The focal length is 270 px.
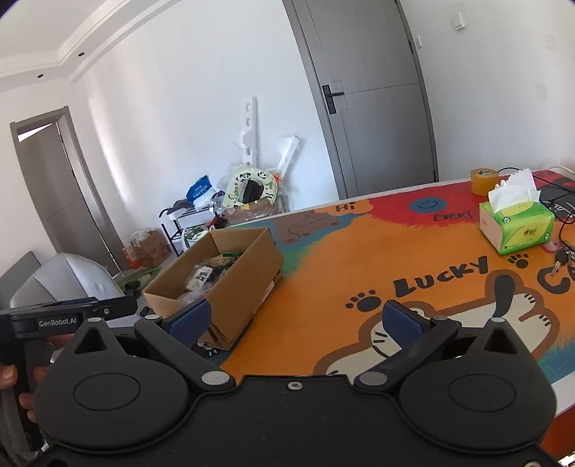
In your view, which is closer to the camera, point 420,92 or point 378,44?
point 378,44

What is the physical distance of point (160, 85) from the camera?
1845mm

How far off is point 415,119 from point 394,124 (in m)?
0.175

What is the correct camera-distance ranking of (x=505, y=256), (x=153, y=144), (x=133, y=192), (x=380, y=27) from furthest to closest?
1. (x=133, y=192)
2. (x=153, y=144)
3. (x=380, y=27)
4. (x=505, y=256)

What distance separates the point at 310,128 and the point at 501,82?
143.0 centimetres

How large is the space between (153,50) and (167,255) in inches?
80.04

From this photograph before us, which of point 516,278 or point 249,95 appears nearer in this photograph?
point 516,278

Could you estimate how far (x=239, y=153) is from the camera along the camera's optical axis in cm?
208.4

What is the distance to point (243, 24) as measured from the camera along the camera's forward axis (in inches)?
61.53

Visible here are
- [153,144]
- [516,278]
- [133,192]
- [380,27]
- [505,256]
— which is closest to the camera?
[516,278]

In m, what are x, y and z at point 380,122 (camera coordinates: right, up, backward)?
(0.642, 0.865, -1.835)

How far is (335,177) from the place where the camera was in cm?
208.7

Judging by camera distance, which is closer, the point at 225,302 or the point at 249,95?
the point at 225,302

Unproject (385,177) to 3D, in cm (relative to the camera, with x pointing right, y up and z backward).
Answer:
(72.2, 47.3, -203.7)

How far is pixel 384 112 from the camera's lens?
1.793 m

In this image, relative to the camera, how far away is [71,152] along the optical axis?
197.5 cm

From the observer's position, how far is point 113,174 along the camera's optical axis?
2.310 m

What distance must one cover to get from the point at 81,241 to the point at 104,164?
0.863 metres

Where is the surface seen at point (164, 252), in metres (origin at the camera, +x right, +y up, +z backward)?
(-1.367, -0.163, -2.572)

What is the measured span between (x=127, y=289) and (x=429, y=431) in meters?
2.622

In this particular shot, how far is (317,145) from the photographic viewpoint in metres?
1.983

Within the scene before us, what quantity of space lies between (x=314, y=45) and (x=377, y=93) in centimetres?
59.3

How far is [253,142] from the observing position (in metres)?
1.963
